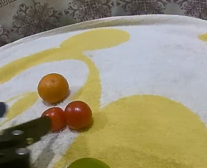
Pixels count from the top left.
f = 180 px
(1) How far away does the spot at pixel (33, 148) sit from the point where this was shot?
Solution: I'd say 175 mm.
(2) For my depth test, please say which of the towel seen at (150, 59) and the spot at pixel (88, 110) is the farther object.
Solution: The towel seen at (150, 59), I'd say.
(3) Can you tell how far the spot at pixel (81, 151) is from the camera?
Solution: It's about 161 mm away.
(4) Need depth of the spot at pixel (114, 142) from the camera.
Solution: The camera is 162 mm from the spot at pixel (114, 142).
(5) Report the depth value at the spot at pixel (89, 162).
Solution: Somewhere near 109 mm.
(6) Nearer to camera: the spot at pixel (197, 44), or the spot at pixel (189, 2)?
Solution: That would be the spot at pixel (197, 44).
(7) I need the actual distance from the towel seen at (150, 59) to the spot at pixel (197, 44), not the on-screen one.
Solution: That's roughly 94 mm.
